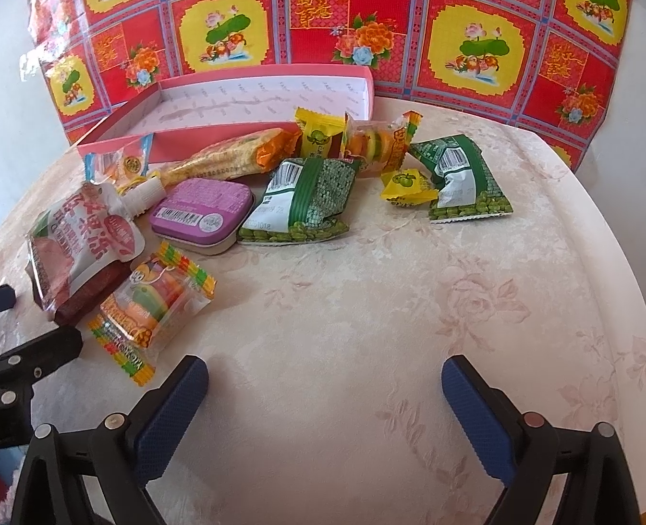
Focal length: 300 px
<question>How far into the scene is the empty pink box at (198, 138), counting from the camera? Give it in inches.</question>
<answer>7.6 inches</answer>
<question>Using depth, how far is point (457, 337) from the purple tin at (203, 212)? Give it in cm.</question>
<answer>14.0 centimetres</answer>
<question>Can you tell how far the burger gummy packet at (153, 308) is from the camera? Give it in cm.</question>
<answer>10.8 centimetres</answer>
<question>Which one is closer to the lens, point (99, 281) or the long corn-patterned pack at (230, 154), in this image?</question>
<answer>Point (99, 281)</answer>
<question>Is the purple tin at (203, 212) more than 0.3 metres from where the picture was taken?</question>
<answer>Nope</answer>
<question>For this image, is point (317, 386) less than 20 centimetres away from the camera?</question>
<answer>Yep</answer>
